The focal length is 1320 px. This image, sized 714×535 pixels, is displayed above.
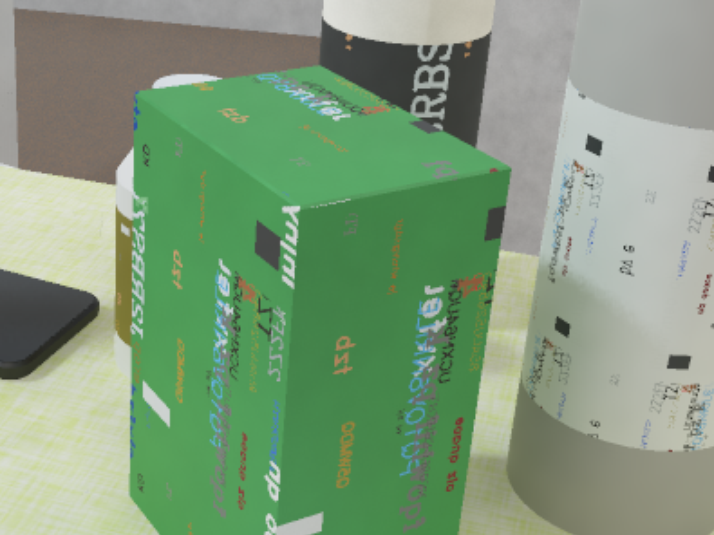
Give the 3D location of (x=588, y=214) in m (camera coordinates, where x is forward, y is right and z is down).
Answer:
(0.422, 0.071, -0.017)

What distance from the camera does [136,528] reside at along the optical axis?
0.44m

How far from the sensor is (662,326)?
42.3 centimetres

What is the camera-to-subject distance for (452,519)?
0.41m

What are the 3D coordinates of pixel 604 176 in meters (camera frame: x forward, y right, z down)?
(0.413, 0.075, -0.028)

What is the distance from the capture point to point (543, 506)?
469 mm

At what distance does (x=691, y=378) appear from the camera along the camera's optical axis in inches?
16.97

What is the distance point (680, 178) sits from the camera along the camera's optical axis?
1.317 ft

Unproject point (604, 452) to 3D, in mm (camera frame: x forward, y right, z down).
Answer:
(447, 80, 61)

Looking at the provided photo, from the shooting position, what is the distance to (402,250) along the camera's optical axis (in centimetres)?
34.8

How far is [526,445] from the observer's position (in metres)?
0.47

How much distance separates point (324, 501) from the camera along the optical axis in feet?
1.22
